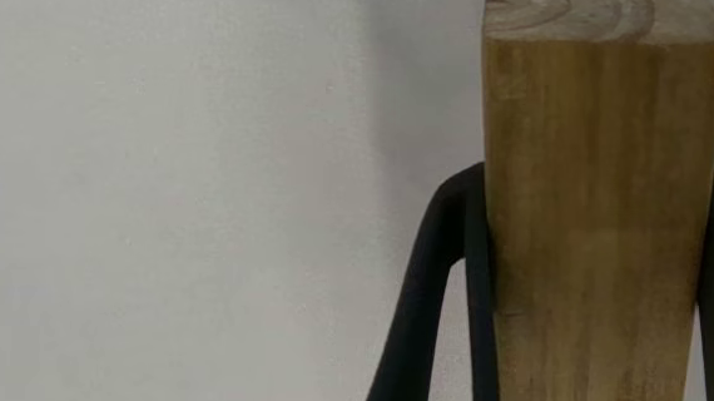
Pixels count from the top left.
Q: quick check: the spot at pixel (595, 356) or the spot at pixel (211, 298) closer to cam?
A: the spot at pixel (595, 356)
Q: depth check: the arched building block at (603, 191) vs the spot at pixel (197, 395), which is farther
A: the spot at pixel (197, 395)
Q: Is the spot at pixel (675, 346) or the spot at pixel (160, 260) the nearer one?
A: the spot at pixel (675, 346)
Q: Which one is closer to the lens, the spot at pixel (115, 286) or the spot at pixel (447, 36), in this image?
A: the spot at pixel (447, 36)
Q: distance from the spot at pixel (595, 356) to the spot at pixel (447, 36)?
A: about 5.7 cm
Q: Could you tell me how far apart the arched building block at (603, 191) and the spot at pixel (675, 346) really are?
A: about 2.7 cm
